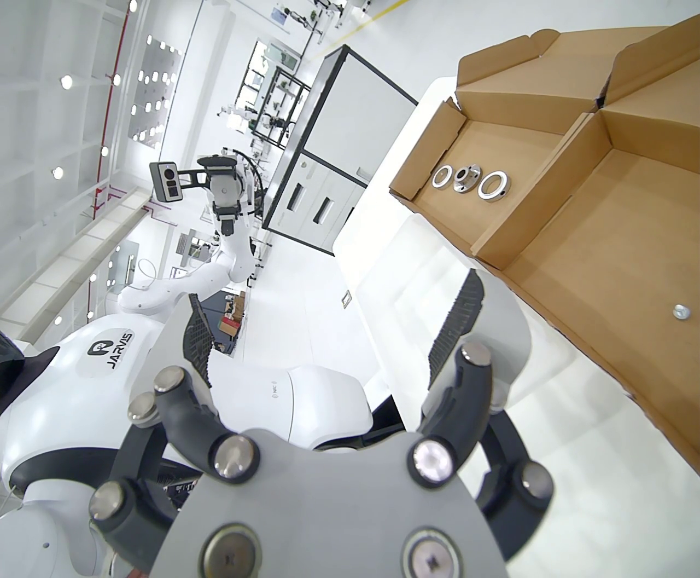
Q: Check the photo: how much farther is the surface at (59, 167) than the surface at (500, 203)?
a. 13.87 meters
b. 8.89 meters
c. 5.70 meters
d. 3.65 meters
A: d
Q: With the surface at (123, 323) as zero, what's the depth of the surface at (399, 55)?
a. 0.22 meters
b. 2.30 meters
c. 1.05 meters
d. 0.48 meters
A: b
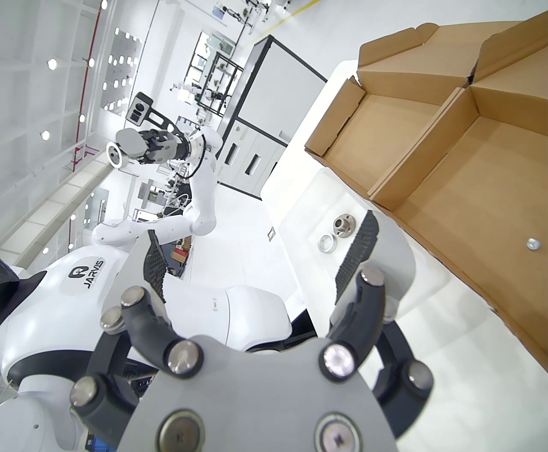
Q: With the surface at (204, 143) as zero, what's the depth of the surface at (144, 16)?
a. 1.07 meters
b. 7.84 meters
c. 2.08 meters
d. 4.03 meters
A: d
